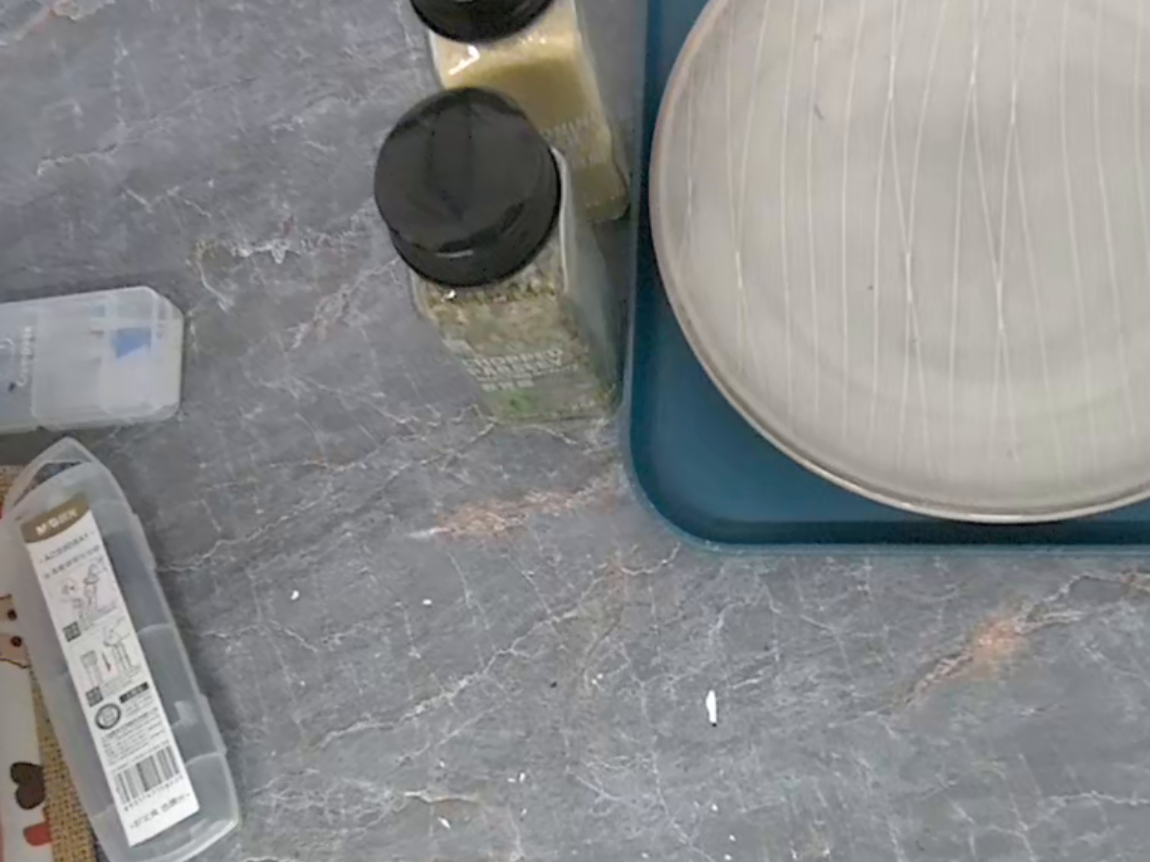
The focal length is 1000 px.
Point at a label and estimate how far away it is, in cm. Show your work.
Pixel: (105, 661)
Endpoints: (51, 510), (166, 830)
Size in pixels = √((166 - 51)² + (830 - 510)²) = 340 px
True size ≈ 11.3 cm
Depth = focal length × true size / size in pixels = 1000 × 11.3 / 340 = 33.2 cm
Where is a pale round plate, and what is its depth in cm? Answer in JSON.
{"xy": [1020, 176], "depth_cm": 30.6}
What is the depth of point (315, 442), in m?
0.347
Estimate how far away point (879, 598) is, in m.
0.303
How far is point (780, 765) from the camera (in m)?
0.300
